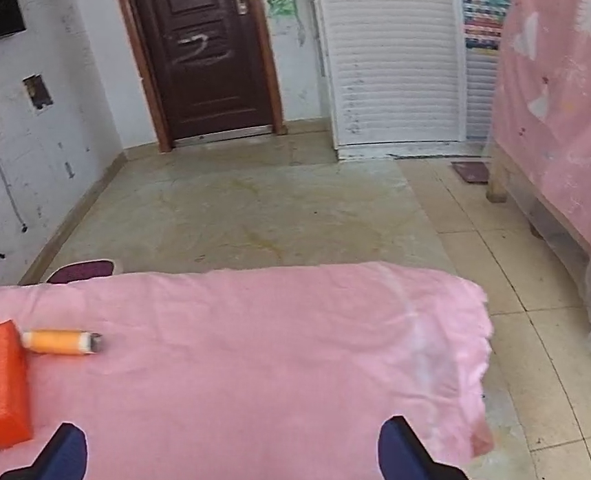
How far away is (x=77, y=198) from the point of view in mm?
2150

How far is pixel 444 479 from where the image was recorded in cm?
7.8

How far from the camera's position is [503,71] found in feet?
5.092

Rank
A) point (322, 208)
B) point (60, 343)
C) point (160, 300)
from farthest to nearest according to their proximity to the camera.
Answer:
point (322, 208) → point (160, 300) → point (60, 343)

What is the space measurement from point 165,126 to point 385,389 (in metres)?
2.928

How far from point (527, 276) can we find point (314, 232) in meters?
0.878

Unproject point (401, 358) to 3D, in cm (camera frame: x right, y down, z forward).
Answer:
(5.5, 5.8, 20.3)

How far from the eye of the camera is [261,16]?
8.072 feet

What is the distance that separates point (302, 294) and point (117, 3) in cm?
284.8

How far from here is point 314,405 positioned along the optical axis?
18.2 centimetres

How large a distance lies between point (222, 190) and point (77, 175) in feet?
2.813

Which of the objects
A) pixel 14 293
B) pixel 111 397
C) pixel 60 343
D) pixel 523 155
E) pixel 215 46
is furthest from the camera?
pixel 215 46

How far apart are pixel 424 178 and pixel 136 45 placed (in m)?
1.972

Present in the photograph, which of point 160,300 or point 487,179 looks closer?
point 160,300

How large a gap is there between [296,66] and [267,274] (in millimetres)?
2658

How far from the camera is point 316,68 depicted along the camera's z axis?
8.693 feet

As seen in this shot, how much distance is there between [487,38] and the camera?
2.007 m

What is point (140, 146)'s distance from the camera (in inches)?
113.07

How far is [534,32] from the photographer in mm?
1301

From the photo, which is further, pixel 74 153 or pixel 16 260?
pixel 74 153

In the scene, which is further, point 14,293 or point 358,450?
point 14,293

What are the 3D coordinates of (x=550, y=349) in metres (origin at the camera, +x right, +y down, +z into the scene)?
(0.811, 0.294, 1.115)

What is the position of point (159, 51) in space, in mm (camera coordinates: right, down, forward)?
(-855, -1313, 2566)
